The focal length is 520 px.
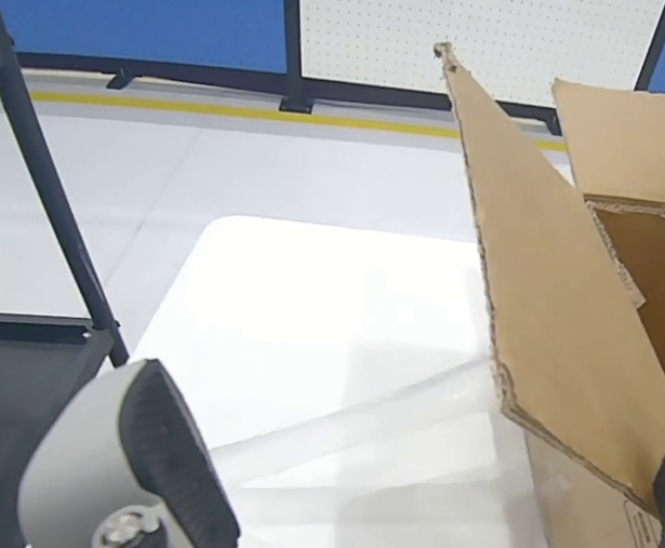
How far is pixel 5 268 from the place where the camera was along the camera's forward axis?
59.74 inches

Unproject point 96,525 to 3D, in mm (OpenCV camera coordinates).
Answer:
(-40, 42, 86)

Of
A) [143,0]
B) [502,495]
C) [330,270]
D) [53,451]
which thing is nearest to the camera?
[53,451]

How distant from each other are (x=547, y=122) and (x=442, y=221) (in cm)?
99.1

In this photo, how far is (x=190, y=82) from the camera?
2601mm

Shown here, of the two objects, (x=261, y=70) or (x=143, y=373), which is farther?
(x=261, y=70)

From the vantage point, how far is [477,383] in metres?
0.388

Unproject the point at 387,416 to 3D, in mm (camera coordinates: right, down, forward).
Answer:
(39, 102, 364)

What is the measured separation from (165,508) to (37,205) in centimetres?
190.1

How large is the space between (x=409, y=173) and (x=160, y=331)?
5.812 ft

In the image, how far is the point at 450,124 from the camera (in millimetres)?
2456

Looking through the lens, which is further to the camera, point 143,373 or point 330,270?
point 330,270

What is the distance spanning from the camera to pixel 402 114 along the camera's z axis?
8.244 ft

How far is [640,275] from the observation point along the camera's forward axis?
0.328m

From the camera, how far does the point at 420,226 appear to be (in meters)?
1.799

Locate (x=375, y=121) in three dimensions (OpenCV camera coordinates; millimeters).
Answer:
(200, -675, 2468)

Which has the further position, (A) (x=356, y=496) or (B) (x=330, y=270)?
(B) (x=330, y=270)

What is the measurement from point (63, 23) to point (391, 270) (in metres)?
2.523

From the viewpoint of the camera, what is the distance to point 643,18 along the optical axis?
2.151 metres

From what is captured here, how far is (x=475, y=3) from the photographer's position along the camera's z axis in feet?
7.313

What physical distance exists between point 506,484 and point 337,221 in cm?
154.2

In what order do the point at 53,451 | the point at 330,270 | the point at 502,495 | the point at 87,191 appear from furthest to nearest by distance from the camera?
the point at 87,191
the point at 330,270
the point at 502,495
the point at 53,451

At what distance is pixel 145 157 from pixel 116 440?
222.5cm
